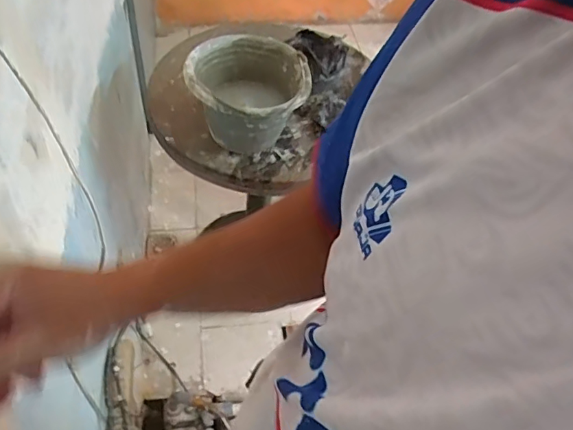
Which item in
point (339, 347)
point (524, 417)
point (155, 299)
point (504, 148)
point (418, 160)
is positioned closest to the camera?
point (524, 417)

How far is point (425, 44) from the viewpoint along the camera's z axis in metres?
0.249

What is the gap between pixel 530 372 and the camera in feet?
0.582

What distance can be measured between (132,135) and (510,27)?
5.108 ft

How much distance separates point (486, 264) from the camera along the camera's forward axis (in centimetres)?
19.6

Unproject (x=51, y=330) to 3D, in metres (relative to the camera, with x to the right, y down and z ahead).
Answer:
(-0.146, 0.072, 0.298)

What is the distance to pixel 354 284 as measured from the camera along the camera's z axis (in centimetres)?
25.7

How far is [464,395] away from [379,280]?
0.063m

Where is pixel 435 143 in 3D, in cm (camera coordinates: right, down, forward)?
(6.8, -3.2, 23.0)

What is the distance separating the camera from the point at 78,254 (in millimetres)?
973

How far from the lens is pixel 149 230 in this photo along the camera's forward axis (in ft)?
5.705

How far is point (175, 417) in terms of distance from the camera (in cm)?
137.7

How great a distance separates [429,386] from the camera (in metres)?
0.212

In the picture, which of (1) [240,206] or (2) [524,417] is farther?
(1) [240,206]

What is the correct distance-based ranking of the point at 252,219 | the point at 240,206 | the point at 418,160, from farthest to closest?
the point at 240,206 → the point at 252,219 → the point at 418,160

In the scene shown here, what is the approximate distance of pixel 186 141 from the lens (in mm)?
1047

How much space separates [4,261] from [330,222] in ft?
0.757

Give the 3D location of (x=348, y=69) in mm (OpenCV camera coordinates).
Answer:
(160, -378, 1297)

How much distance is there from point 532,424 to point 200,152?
35.89 inches

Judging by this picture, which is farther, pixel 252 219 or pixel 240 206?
pixel 240 206

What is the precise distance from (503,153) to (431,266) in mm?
54

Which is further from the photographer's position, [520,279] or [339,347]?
[339,347]

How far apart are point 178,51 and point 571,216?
1.201 meters
